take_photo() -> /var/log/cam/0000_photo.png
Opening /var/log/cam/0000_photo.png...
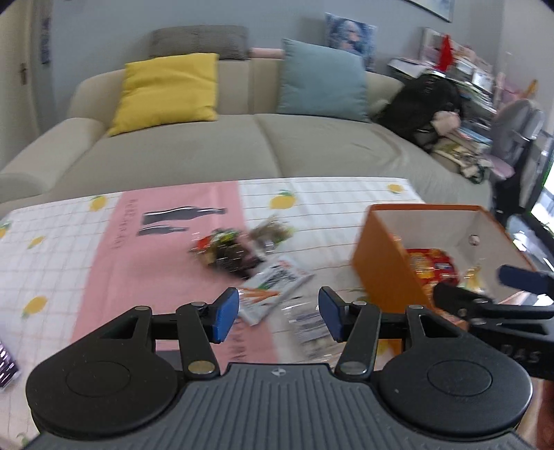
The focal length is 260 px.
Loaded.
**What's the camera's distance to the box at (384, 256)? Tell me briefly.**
32.0 centimeters from the camera.

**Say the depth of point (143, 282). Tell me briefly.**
Roughly 35.2 centimeters from the viewpoint.

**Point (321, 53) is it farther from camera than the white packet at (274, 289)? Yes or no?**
yes

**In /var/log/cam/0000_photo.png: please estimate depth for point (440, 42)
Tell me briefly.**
About 112.9 centimeters from the camera.

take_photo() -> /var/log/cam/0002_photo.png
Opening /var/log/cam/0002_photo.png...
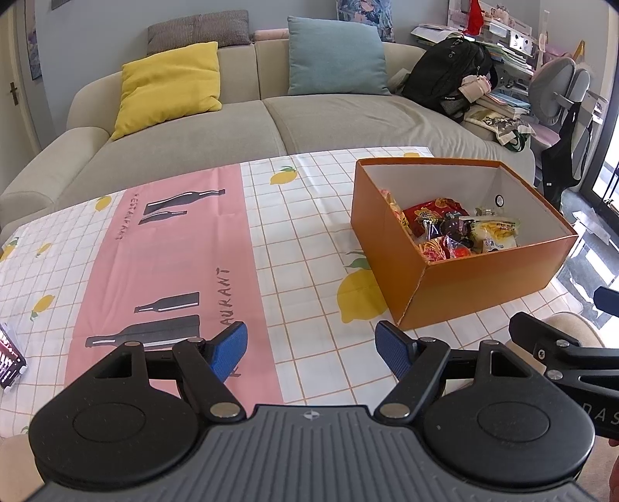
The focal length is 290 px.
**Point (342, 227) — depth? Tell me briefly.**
Looks like 45.7 centimeters.

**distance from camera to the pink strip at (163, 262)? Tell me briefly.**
40.4 centimeters or so.

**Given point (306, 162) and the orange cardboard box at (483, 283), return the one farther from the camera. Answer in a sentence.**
Point (306, 162) sits farther back.

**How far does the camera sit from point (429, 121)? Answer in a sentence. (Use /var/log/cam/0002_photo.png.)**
It's 85.2 centimeters away.

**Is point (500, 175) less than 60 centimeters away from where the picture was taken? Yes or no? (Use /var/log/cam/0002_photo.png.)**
yes

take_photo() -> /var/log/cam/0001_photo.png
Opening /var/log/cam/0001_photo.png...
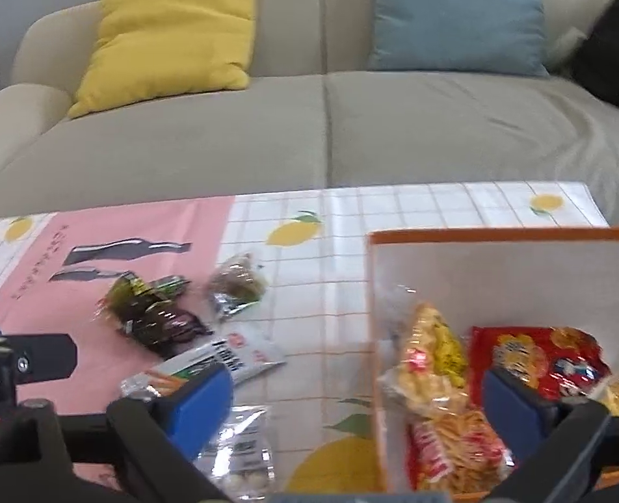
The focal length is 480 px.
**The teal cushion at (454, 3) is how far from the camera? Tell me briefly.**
Roughly 103.9 centimeters from the viewpoint.

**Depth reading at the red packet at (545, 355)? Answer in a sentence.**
It's 34.6 centimeters away.

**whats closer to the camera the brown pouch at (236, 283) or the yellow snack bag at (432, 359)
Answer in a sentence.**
The yellow snack bag is nearer the lens.

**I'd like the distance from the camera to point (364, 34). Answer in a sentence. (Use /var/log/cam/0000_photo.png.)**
It's 108.2 centimeters away.

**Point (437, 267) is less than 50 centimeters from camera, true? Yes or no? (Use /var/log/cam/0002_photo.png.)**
yes

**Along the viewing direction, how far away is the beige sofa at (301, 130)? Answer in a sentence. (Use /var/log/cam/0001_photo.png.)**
That's 84.8 centimeters.

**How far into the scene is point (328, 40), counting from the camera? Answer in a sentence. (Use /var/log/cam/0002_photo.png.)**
The depth is 97.8 centimeters.

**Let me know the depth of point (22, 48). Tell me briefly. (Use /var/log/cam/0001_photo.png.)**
Close to 123.8 centimeters.

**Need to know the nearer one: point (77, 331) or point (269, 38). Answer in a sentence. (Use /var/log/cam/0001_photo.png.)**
Point (77, 331) is closest.

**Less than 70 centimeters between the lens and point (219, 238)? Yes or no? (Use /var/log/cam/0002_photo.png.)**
yes

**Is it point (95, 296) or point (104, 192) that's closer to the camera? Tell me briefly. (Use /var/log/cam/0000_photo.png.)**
Should be point (95, 296).

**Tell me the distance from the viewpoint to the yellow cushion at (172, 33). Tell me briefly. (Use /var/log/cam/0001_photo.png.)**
Looks like 104.9 centimeters.

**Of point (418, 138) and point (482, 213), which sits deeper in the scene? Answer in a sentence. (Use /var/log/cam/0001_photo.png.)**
Point (418, 138) sits farther back.

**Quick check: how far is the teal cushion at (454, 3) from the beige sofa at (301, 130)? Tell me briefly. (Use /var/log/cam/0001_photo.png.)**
Straight line: 56.2 centimeters.

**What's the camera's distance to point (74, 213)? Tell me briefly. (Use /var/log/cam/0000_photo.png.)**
Roughly 46.2 centimeters.

